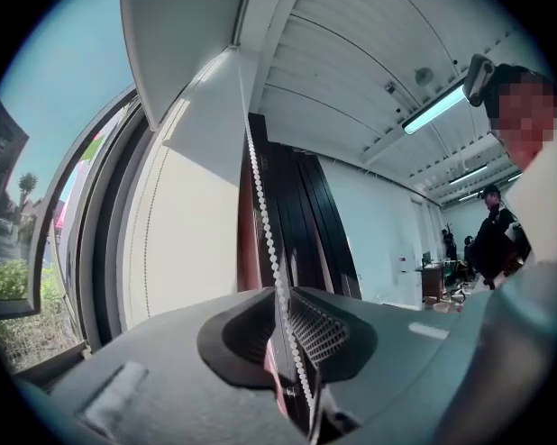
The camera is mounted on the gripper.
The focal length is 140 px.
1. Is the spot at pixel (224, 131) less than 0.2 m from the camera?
Nope
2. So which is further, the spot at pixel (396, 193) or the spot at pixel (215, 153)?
The spot at pixel (396, 193).
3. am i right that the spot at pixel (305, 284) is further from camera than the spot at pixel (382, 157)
Nope
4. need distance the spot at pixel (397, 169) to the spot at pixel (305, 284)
Around 3.42 m.
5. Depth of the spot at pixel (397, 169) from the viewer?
Its depth is about 2.31 m.
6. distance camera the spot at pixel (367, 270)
The spot at pixel (367, 270) sits about 1.58 m away.
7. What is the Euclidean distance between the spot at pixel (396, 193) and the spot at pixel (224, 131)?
approx 3.45 m
